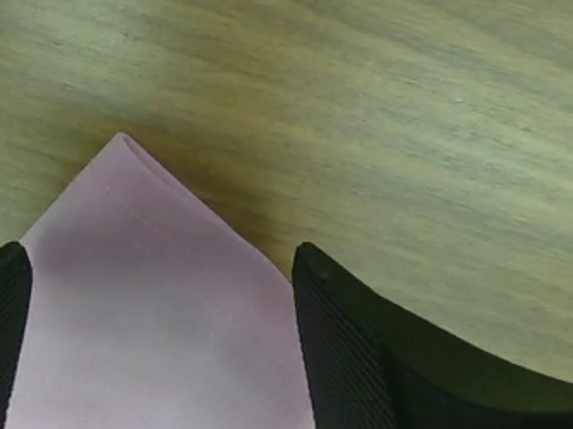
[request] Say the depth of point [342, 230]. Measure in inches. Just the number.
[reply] 6.6
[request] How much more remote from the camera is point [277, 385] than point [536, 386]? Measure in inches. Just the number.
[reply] 3.9
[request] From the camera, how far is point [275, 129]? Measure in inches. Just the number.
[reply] 6.2
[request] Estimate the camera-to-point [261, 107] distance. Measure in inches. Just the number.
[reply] 6.1
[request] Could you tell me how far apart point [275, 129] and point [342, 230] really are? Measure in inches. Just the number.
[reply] 1.2
